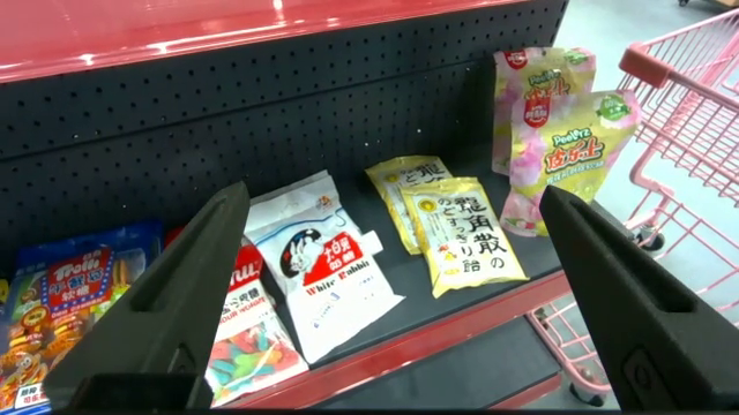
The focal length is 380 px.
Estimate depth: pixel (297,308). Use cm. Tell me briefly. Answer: Measured from the camera, pixel (297,308) is 45.8 centimeters away.
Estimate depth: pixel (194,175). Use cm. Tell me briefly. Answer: Measured from the camera, pixel (194,175) is 53.8 centimeters away.
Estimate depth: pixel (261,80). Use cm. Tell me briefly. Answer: Measured from the camera, pixel (261,80) is 48.6 centimeters away.
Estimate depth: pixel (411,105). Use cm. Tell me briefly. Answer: Measured from the camera, pixel (411,105) is 60.1 centimeters away.
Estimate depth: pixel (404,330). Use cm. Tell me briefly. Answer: Measured from the camera, pixel (404,330) is 47.1 centimeters away.
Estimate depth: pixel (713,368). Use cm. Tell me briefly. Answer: Measured from the camera, pixel (713,368) is 6.7 centimeters away.
